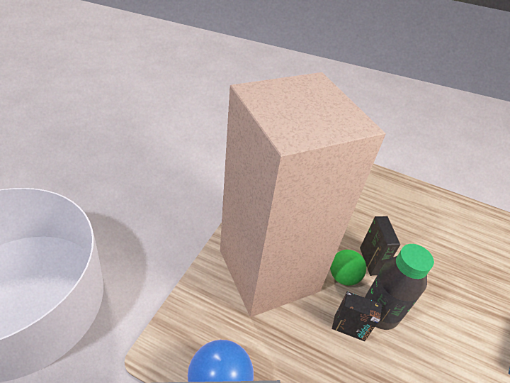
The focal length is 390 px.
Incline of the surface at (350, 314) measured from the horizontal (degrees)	90°
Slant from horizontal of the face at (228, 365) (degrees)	11°
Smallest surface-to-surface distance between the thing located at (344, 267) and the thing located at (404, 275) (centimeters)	1.2 centimetres
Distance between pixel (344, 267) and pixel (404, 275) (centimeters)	7.6 centimetres
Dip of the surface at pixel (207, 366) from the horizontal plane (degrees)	25°
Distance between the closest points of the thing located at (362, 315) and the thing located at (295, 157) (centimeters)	3.0 centimetres
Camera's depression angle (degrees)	45°
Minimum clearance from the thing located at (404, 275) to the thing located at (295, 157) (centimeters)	4.7 centimetres
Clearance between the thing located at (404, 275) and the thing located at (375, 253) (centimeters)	2.2 centimetres
